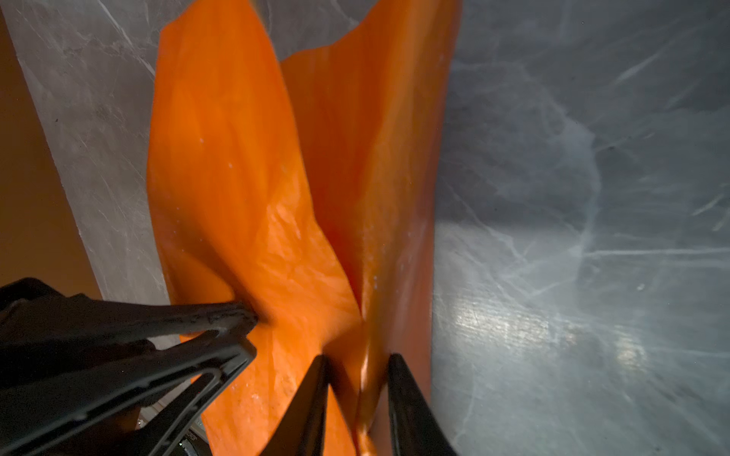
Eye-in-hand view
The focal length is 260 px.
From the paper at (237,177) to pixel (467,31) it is four inches.
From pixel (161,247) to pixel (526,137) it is seven inches.
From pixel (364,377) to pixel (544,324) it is four inches.
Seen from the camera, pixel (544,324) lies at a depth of five inches.
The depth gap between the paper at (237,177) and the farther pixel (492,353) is two inches.
